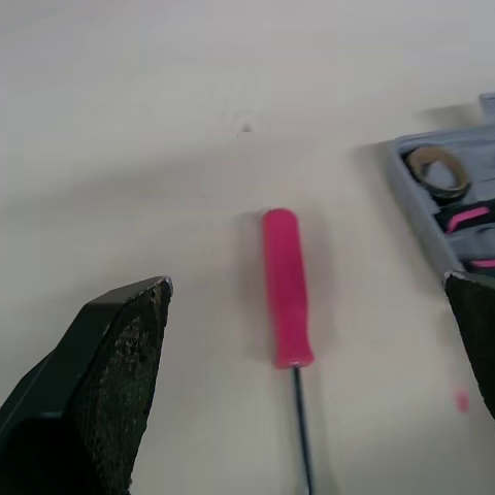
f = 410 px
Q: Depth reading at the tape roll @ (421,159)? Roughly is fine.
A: It's roughly 25 cm from the lens.
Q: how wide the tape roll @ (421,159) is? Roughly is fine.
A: I'd put it at 4 cm.
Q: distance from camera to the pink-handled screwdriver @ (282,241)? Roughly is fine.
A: The pink-handled screwdriver @ (282,241) sits about 21 cm away.
